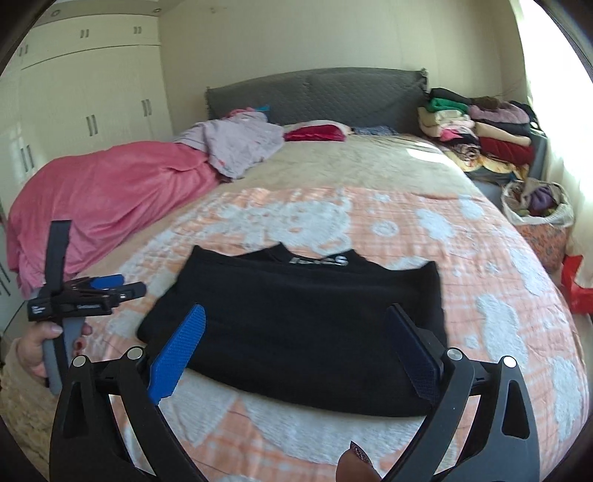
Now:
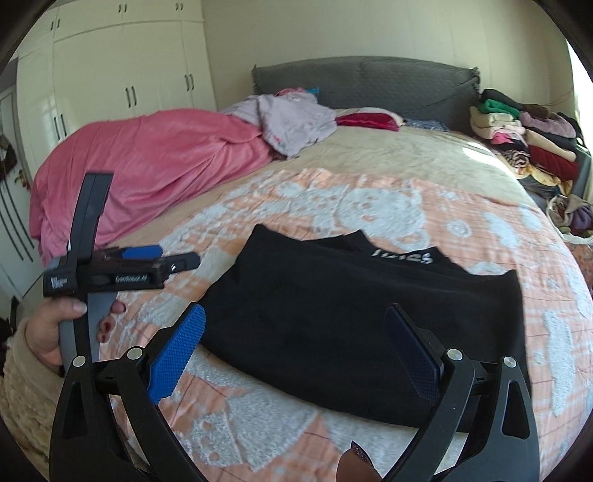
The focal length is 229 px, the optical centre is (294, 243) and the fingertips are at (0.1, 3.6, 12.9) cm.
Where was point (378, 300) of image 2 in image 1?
[286, 301]
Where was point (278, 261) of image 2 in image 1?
[208, 275]
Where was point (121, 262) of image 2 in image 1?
[83, 292]
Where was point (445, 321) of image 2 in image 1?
[349, 316]
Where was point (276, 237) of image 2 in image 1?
[210, 255]
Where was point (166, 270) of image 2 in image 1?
[115, 299]
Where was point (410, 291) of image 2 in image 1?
[318, 291]
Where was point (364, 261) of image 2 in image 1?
[279, 269]
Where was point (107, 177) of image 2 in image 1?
[67, 223]
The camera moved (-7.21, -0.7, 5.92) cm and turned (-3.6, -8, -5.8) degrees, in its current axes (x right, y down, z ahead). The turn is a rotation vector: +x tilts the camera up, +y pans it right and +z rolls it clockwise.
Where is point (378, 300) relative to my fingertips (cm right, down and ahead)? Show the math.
Same point in image 1: (286, 301)
Lens distortion: too large to triangulate
Estimated depth ≈ 25.1 cm
Right of the camera ≈ 10.0 cm
Down from the camera ≈ 6.7 cm
From the fingertips = (right, down, depth) - fingertips = (10.0, 6.7, 25.1) - (0.1, 3.6, 12.9) = (9.9, 3.1, 12.2) cm
Would closing now pinch that exact spot? no
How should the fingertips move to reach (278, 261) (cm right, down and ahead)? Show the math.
Same point in image 1: (208, 275)
Lens distortion: too large to triangulate
Estimated depth ≈ 31.5 cm
Right of the camera = (x - centre x) · depth / focal length = (278 - 294) · 31.5 / 229 = -2.2 cm
Down from the camera = (y - centre y) · depth / focal length = (261 - 243) · 31.5 / 229 = 2.5 cm
From the fingertips = (right, down, depth) - fingertips = (-2.2, 2.5, 31.5) - (0.1, 3.6, 12.9) = (-2.3, -1.1, 18.6) cm
Would closing now pinch that exact spot? no
